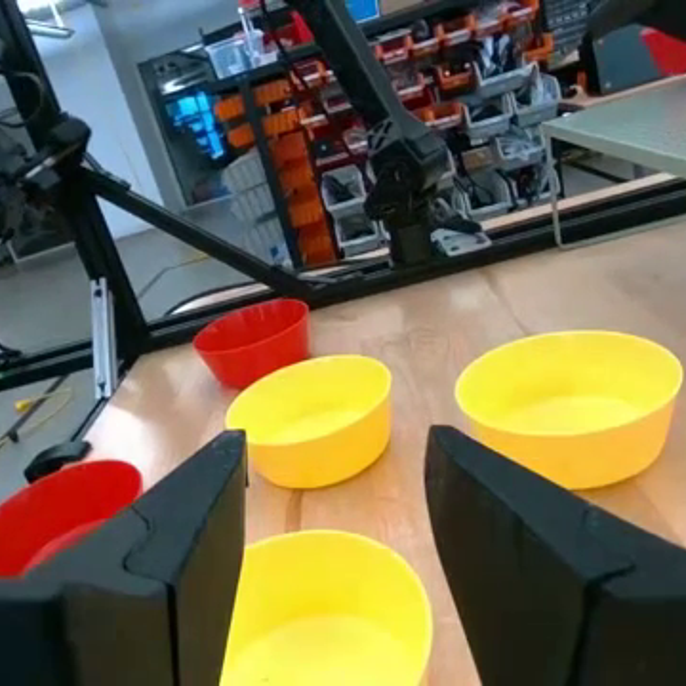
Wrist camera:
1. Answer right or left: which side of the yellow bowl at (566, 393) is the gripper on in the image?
left
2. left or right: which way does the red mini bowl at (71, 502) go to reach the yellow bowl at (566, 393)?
right
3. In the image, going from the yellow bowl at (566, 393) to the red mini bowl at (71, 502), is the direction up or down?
down
